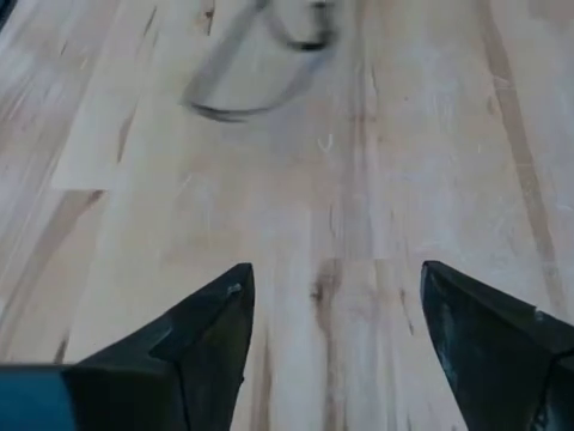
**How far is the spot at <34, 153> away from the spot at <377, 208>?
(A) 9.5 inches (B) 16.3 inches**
A

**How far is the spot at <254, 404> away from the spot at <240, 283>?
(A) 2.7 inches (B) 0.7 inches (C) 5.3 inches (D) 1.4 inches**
C

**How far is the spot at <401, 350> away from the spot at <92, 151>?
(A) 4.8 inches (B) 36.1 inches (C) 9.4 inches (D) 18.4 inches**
C

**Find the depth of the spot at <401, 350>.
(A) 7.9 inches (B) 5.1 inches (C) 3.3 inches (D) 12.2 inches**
A

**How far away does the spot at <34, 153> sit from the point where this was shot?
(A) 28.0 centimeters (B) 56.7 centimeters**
A

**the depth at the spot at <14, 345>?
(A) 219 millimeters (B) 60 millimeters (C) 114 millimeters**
A

